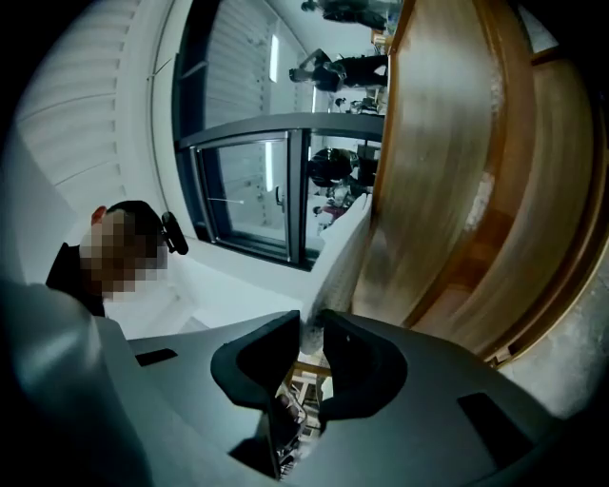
(1) depth of point (220, 264)
a. 203.1 cm b. 101.5 cm c. 50.7 cm
Solution: b
(2) depth of point (245, 315)
a. 59.6 cm b. 126.6 cm
Solution: b
(3) depth of point (351, 112)
a. 47.8 cm b. 67.8 cm
Solution: a
(4) depth of point (271, 214)
a. 105.1 cm b. 223.8 cm
Solution: a
(5) depth of point (304, 254)
a. 206.8 cm b. 112.4 cm
Solution: b
(6) depth of point (184, 204)
a. 476.0 cm b. 102.0 cm c. 1028.4 cm d. 220.3 cm
Solution: b
(7) Please verify whether the lens is less than 200 cm from point (229, 298).
a. Yes b. No
Solution: a
